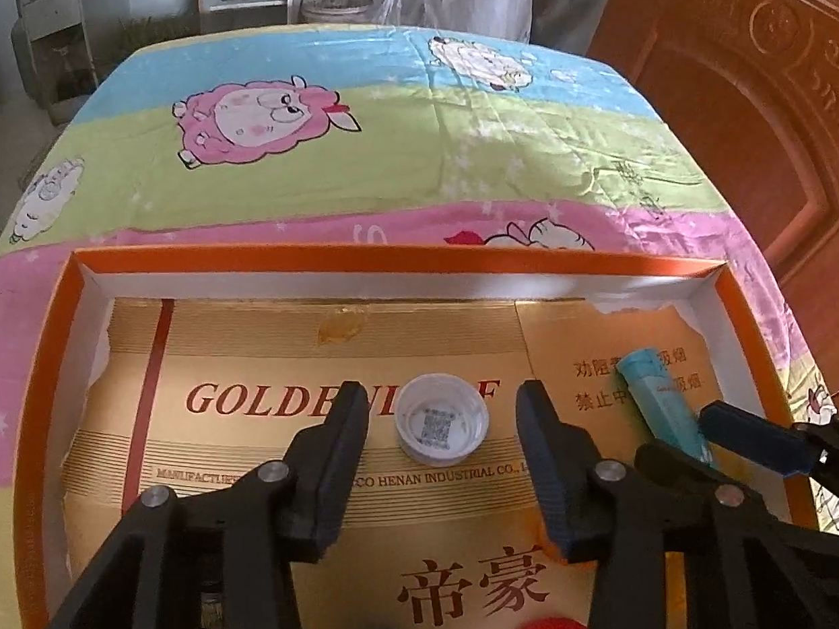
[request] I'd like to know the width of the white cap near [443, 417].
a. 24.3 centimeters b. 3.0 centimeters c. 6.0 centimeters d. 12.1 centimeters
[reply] b
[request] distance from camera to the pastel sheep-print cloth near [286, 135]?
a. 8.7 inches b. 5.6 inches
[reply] a
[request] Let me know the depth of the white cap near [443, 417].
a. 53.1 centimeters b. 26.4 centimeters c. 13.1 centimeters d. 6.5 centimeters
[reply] c
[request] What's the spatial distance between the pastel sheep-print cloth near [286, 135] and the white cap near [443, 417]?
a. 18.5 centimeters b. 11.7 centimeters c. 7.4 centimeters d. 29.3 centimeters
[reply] a
